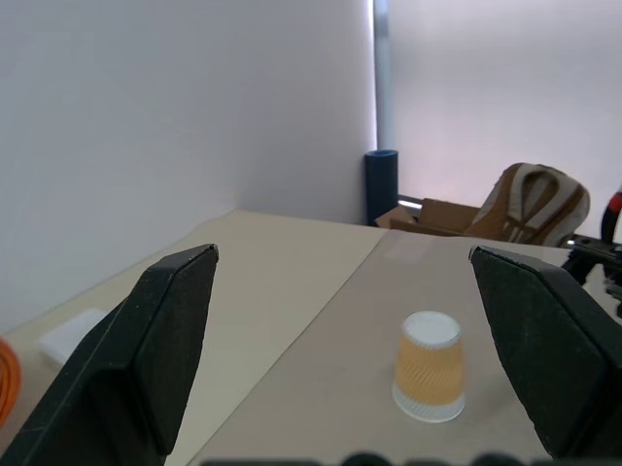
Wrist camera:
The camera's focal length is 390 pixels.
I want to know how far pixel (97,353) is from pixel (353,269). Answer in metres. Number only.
0.585
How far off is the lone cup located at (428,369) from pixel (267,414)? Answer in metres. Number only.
0.161
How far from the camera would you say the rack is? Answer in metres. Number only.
not in the image
